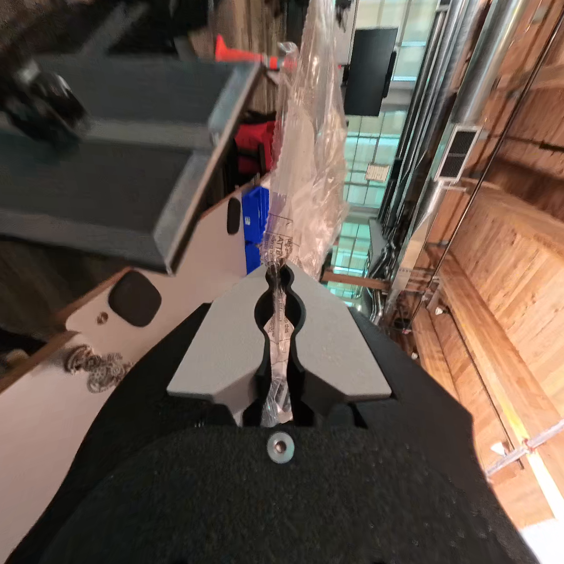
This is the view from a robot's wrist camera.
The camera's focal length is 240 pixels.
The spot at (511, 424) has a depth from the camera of 2.08 m.
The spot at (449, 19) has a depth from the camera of 4.69 m.
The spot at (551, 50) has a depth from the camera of 2.87 m.
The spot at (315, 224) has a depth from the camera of 0.15 m.
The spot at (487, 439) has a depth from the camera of 2.84 m.
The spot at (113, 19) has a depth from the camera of 0.63 m.
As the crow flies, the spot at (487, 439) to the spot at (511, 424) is 1.08 m.
